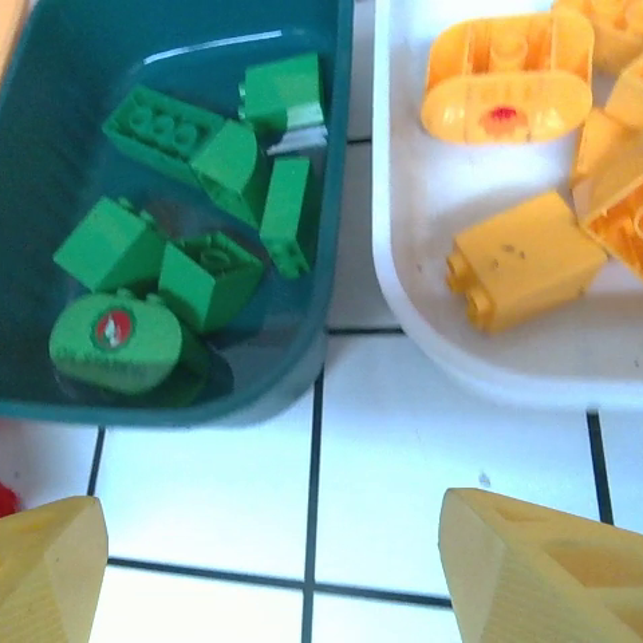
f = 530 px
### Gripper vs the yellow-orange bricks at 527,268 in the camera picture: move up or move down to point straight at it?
The gripper, to aim squarely at the yellow-orange bricks at 527,268, must move in the image up.

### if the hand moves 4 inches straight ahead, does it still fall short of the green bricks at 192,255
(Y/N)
Y

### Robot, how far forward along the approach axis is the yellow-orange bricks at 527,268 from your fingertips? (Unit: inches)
Depth-wise, along the approach, the yellow-orange bricks at 527,268 lie in front of the fingers by 4.0 inches.

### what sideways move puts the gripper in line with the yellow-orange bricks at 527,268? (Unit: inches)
Measured sideways from the fingers, the position of the yellow-orange bricks at 527,268 is 3.5 inches to the right.

